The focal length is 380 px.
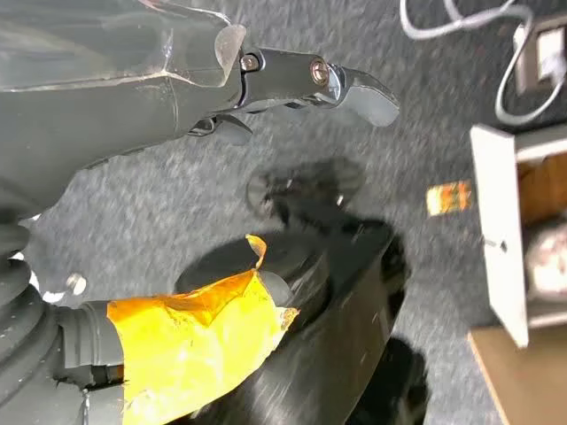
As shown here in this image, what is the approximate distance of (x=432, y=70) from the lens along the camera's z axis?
589 millimetres

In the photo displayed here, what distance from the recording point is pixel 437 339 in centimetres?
74.6

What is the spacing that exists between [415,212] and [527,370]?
1.098 feet

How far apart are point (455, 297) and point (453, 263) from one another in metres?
0.072

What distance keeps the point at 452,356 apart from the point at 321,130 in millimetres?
523

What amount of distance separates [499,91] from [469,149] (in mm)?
97

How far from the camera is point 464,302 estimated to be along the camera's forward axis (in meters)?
0.710

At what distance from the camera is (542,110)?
582mm

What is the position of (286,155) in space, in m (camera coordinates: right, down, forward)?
(0.006, -0.099, 0.663)

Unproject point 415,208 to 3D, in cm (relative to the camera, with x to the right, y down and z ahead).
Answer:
(23.3, -0.7, 66.6)

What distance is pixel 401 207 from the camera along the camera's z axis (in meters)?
0.668

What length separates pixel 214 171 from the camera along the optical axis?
0.694 metres

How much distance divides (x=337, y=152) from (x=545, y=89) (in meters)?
0.333

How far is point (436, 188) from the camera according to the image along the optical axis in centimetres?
64.9

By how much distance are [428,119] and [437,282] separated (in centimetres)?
30.1

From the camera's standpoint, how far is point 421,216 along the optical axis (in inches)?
26.39

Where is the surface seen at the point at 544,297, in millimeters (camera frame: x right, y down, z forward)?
(480, 156, 679)

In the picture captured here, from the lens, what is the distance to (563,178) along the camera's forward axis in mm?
609

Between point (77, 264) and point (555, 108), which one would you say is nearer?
point (555, 108)

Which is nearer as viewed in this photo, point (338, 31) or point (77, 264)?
point (338, 31)
